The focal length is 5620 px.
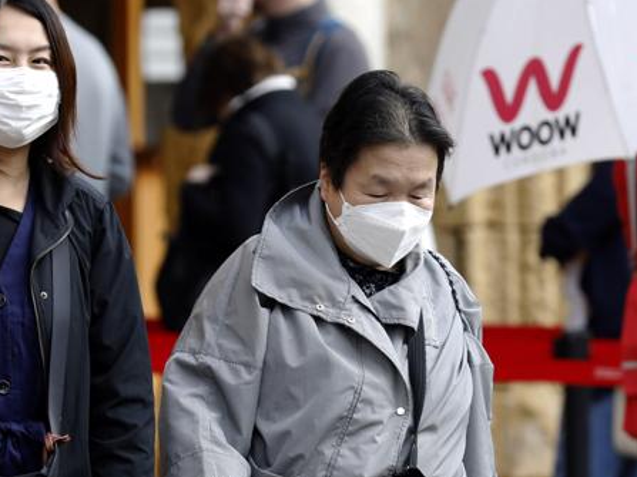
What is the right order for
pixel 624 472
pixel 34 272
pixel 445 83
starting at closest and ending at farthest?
1. pixel 34 272
2. pixel 445 83
3. pixel 624 472

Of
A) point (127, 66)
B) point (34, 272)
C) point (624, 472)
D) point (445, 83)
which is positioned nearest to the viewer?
point (34, 272)

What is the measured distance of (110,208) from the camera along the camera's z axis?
826 cm

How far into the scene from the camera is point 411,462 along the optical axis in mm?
7966

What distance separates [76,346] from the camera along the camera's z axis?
7921 millimetres

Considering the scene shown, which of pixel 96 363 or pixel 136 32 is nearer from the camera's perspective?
pixel 96 363

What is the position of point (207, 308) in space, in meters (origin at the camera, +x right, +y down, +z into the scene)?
(-0.16, 0.10, 8.08)

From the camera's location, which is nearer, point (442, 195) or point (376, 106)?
point (376, 106)

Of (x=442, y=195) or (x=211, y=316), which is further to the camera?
(x=442, y=195)

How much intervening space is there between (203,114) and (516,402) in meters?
3.46

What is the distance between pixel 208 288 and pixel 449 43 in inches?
112

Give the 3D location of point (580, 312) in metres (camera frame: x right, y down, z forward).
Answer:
(0.67, 0.19, 14.32)

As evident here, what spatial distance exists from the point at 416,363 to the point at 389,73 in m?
0.43

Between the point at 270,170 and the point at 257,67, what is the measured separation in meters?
0.29

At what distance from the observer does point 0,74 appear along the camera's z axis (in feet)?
25.8

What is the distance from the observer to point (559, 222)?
1424 cm

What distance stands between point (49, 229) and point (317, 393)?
44 cm

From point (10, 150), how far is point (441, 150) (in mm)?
612

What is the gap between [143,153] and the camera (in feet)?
66.8

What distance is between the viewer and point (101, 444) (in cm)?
806

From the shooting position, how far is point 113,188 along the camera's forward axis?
45.3 feet

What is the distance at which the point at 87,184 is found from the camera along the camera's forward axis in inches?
326

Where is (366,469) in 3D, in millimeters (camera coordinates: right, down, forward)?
(68, 325, 7901)
